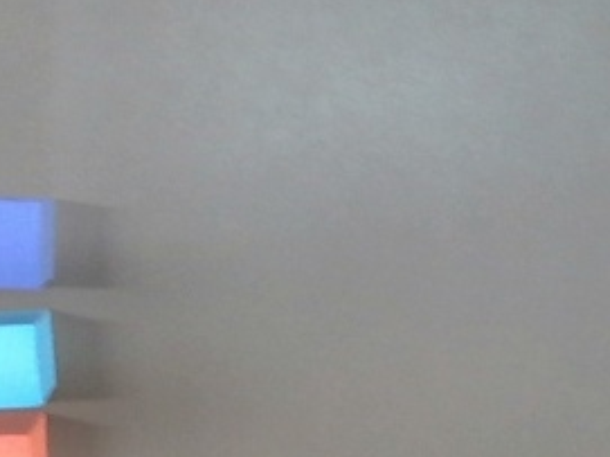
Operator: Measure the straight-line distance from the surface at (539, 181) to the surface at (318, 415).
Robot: Around 24 cm
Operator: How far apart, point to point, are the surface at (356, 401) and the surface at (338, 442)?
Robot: Around 4 cm
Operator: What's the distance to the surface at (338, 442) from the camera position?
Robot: Around 68 cm
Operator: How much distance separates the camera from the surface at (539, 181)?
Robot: Around 68 cm
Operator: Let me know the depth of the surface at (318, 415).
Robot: Around 67 cm
